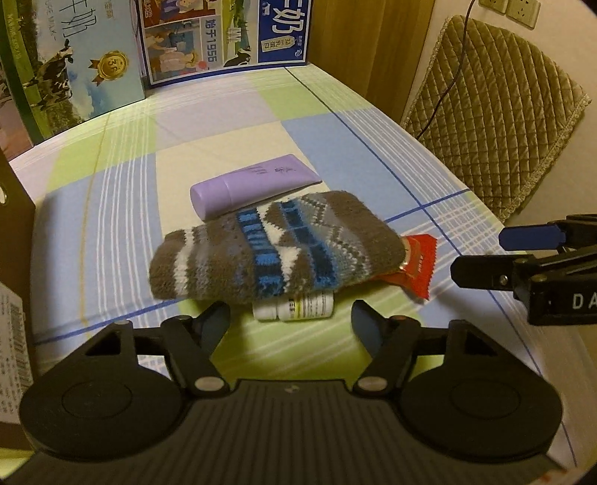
Where along the depth axis is the knit sock located at (x=276, y=246), counting from the camera in centimetres? 14.8 centimeters
Where along the depth axis is the white bottle located at (x=299, y=308), counting from the camera in centimetres? 15.3 centimeters
Where along the depth axis is the checked tablecloth located at (x=123, y=209), counting from the camera in centimetres? 21.2 centimeters
Where along the depth axis is the purple tube located at (x=250, y=185), counting from the camera in centimetres? 20.8 centimeters
